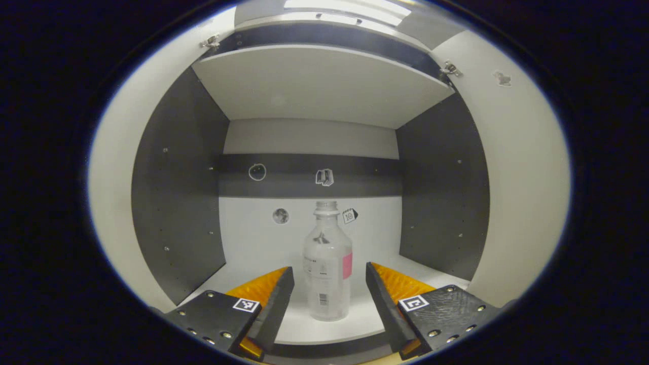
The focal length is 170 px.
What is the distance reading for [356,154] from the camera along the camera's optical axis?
41.7 centimetres

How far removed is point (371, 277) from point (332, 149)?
0.346 metres

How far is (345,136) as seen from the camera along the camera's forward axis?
41.7cm

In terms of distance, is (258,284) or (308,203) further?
(308,203)

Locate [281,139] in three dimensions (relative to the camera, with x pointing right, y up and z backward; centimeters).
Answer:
(-10.8, 13.0, -38.2)

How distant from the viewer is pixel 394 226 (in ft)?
1.383

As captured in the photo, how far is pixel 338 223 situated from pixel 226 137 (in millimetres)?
387

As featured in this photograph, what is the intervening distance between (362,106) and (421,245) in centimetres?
42.3

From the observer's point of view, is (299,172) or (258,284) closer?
(258,284)

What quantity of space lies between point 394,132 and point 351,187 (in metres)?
0.254

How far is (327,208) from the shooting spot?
184mm

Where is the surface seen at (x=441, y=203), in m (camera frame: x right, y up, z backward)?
(0.259, -0.044, -0.291)

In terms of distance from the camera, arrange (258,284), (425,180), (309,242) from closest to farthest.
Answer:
(258,284)
(309,242)
(425,180)

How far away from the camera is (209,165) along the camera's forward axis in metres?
0.287

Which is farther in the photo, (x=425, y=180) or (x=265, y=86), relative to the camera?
(x=425, y=180)

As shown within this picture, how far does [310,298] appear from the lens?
0.172m

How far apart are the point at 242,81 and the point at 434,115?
0.435 meters

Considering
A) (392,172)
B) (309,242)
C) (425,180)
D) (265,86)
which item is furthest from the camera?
(392,172)

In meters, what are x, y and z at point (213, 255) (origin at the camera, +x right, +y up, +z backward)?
(-0.250, -0.179, -0.268)

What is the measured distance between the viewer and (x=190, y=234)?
20.0 cm

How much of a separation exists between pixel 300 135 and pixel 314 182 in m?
0.142

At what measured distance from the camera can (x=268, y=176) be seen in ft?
1.197

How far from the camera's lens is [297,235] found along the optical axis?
365 millimetres
